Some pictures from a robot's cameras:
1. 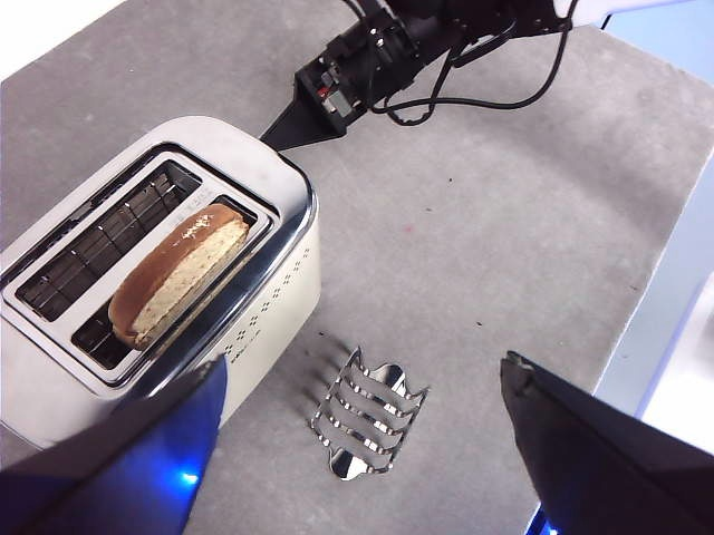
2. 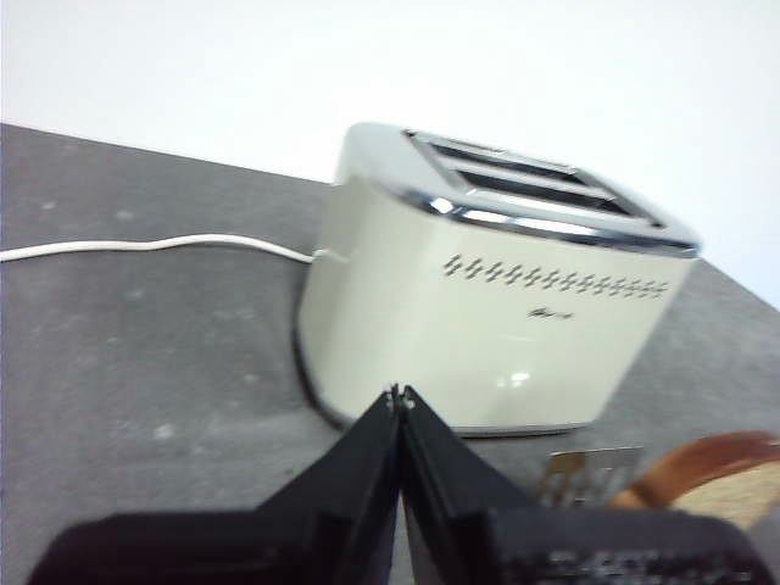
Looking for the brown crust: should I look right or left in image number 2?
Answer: right
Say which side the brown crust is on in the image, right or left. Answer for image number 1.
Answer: left
